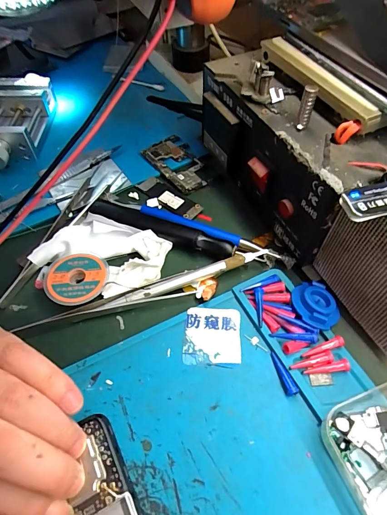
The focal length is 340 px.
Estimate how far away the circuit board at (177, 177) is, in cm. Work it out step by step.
Edge pixels: (156, 143), (201, 188)
Physical size ≈ 6.1 cm
Size in the image = √((201 - 156)² + (188 - 143)²) = 64 px
Distance from the camera = focal length × physical size / size in the image = 340 × 6.1 / 64 = 32.4 cm
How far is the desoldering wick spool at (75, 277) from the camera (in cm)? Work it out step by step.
Edge pixels: (43, 280), (107, 279)
Physical size ≈ 4.7 cm
Size in the image = √((107 - 43)² + (280 - 279)²) = 64 px
Distance from the camera = focal length × physical size / size in the image = 340 × 4.7 / 64 = 25.0 cm
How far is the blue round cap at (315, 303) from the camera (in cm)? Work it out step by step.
Edge pixels: (297, 286), (331, 328)
Physical size ≈ 3.7 cm
Size in the image = √((331 - 297)² + (328 - 286)²) = 54 px
Distance from the camera = focal length × physical size / size in the image = 340 × 3.7 / 54 = 23.3 cm
